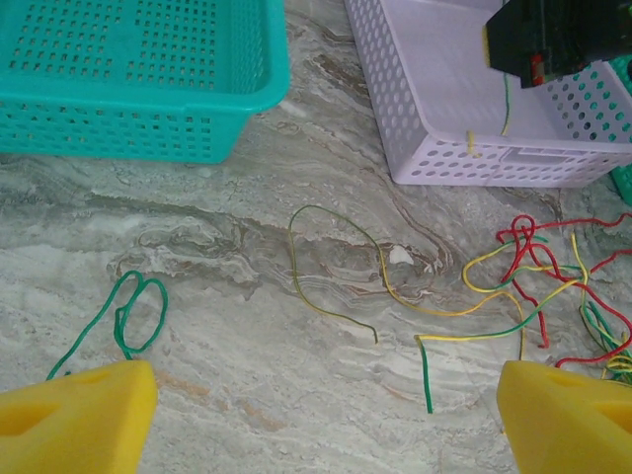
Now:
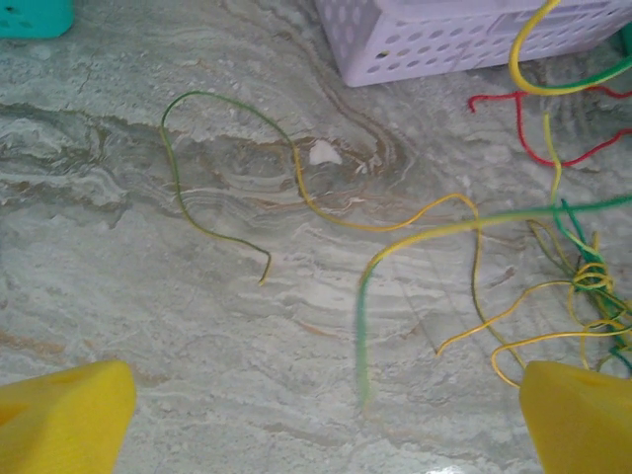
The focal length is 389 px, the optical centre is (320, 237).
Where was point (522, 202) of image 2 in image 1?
[554, 303]
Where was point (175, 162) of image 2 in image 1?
[294, 253]
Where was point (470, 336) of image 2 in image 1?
hidden
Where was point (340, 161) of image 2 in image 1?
[412, 262]
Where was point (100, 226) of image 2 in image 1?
[238, 298]
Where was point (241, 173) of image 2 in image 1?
[340, 266]
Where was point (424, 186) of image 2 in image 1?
[476, 285]
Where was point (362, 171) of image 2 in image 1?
[429, 270]
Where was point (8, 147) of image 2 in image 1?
[179, 236]
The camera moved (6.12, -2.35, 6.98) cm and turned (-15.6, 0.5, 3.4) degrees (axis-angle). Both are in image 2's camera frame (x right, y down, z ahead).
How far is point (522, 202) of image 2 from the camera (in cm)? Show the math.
Same point in image 1: (554, 303)
Lens distortion: small
With the camera's turn undone = (554, 303) rotated by (15.6, -0.5, -3.4) degrees = (549, 183)
Parallax in x = 549 − 522 = 27 px
Pixels from centre = 549 − 320 = 229 px
Depth = (focal length × move right − pixels from centre × move ahead) / parallax = (389 × 6.12 − 229 × 6.98) / 27 = (2380.68 − 1598.42) / 27 = 782.26 / 27 = 29.0 cm
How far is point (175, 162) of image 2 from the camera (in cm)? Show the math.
Same point in image 1: (294, 253)
Lens distortion: small
With the camera's turn undone = (294, 253) rotated by (15.6, -0.5, -3.4) degrees = (288, 147)
Parallax in x = 288 − 175 = 113 px
Pixels from centre = 288 − 320 = -32 px
Depth = (focal length × move right − pixels from centre × move ahead) / parallax = (389 × 6.12 − (-32) × 6.98) / 113 = (2380.68 − (-223.36)) / 113 = 2604.04 / 113 = 23.0 cm
